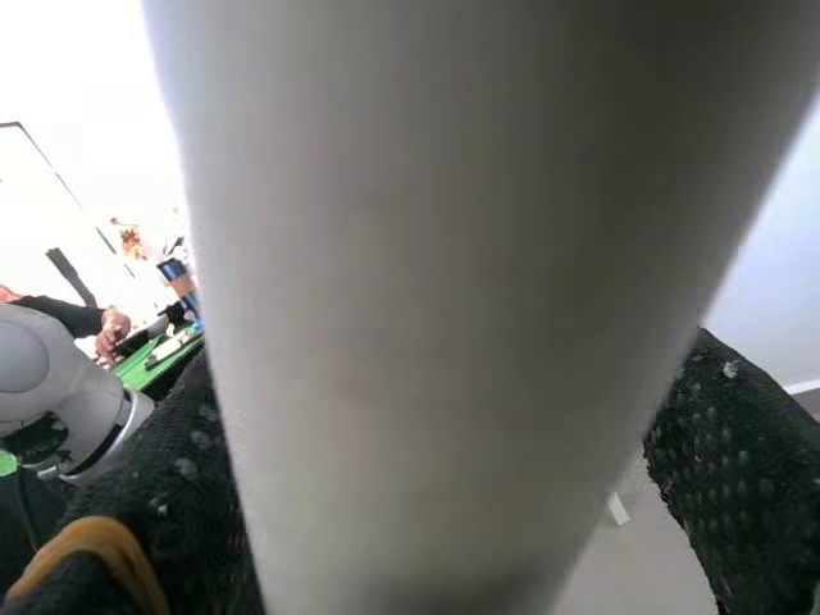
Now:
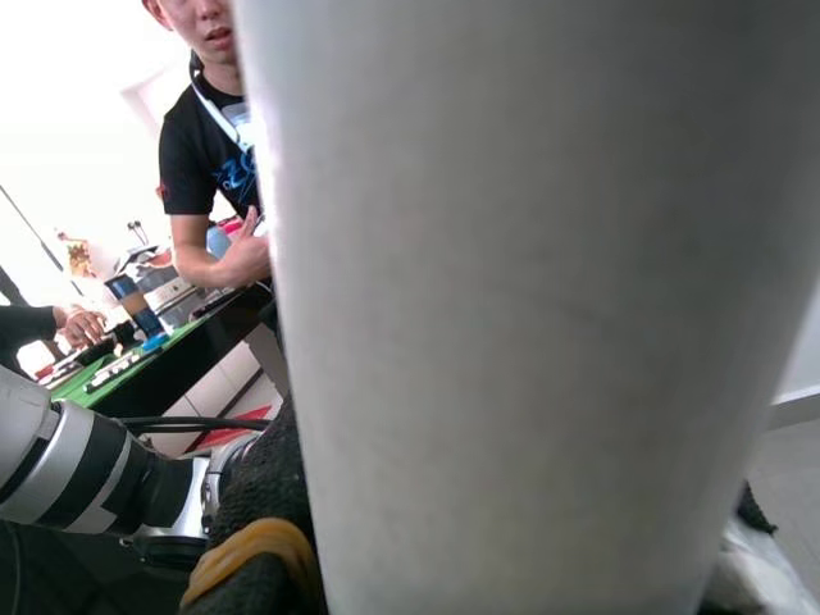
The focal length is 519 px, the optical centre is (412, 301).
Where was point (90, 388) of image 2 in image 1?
[147, 366]
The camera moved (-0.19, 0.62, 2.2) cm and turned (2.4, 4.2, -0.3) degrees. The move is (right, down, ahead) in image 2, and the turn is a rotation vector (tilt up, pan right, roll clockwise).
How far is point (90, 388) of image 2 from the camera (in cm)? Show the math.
In image 1: (147, 366)
Lens distortion: small
With the camera's turn undone = (147, 366) rotated by (-2.4, -4.2, 0.3) degrees = (95, 390)
Disparity in x = 95 - 90 = 5 px, too small to triangulate
Depth ≈ 103.4 cm
